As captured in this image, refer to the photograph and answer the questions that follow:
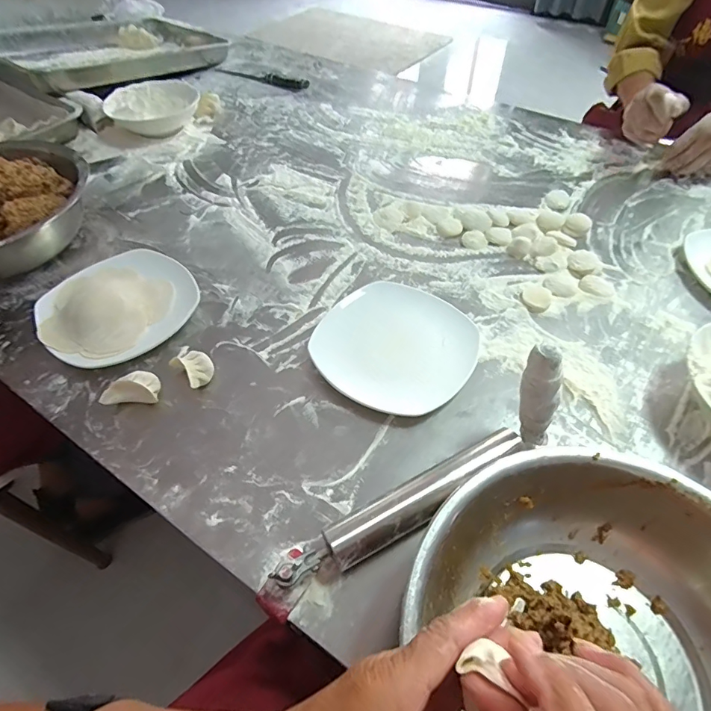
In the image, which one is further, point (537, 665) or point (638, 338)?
point (638, 338)

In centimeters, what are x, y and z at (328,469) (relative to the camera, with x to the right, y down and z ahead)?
(-2.7, 11.2, 43.8)

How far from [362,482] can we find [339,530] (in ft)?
0.22

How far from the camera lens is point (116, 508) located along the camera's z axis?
92.2 cm

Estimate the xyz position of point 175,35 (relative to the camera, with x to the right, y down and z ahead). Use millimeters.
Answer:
(-489, -871, 1209)

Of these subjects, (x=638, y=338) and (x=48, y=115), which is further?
(x=48, y=115)

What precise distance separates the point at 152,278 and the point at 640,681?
0.59m

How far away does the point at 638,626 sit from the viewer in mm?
354

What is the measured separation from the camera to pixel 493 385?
19.45 inches

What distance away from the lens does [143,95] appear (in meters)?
0.88

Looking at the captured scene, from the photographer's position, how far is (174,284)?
1.876ft

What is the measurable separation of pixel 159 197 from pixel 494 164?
57.5 centimetres

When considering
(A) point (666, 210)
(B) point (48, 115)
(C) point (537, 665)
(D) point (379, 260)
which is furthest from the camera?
(B) point (48, 115)

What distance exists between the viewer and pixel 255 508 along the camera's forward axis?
41.7 centimetres

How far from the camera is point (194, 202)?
717 millimetres

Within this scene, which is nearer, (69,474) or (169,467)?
(169,467)

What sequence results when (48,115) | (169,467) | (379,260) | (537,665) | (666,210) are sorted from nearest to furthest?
(537,665)
(169,467)
(379,260)
(666,210)
(48,115)

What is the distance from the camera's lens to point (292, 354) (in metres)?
0.53

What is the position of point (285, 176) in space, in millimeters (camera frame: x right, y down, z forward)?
(-120, -306, 761)

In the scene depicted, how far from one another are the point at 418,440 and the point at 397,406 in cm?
4.3

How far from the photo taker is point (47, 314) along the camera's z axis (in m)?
0.55

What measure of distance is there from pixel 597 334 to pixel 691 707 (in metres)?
0.36

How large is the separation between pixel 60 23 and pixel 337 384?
3.916ft
